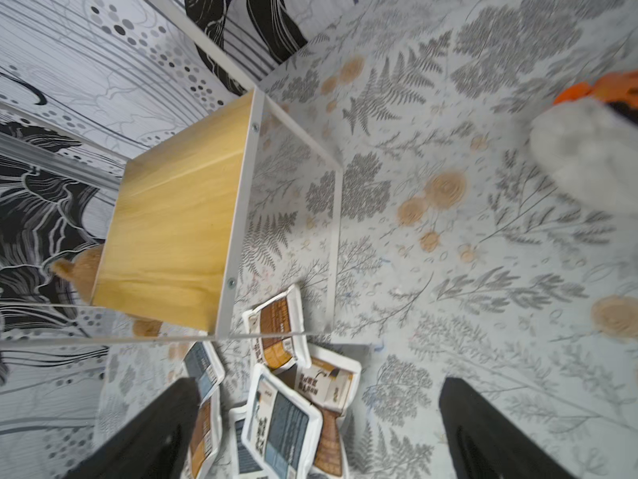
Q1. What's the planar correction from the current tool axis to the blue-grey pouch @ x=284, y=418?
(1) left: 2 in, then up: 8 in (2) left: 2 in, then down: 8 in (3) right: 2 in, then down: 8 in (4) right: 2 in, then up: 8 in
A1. 2

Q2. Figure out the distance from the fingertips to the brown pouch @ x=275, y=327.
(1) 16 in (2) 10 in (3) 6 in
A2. 2

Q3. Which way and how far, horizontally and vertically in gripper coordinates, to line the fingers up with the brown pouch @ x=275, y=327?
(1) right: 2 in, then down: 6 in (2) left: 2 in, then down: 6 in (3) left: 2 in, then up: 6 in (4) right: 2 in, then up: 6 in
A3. 2

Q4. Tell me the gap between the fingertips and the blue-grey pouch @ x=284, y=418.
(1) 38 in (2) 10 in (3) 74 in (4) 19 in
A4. 2

